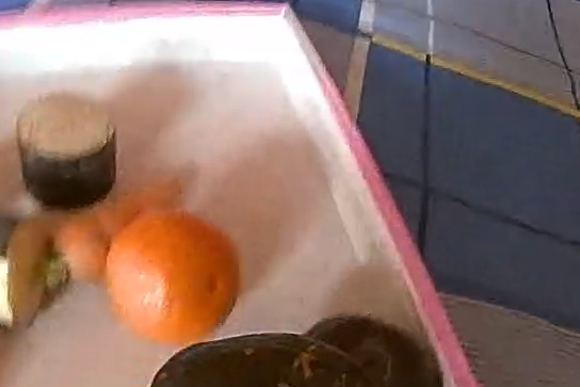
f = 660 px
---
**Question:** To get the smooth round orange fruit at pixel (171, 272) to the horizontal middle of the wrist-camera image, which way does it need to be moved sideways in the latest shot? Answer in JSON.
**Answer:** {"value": "right"}

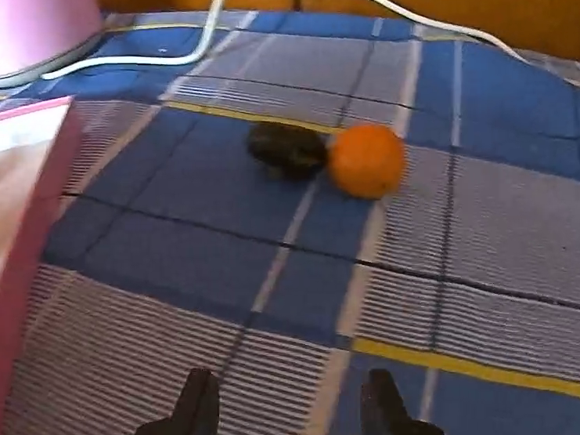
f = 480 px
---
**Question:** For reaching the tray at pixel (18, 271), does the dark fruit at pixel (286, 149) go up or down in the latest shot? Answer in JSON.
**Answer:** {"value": "down"}

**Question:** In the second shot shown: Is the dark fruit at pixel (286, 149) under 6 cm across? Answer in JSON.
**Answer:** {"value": true}

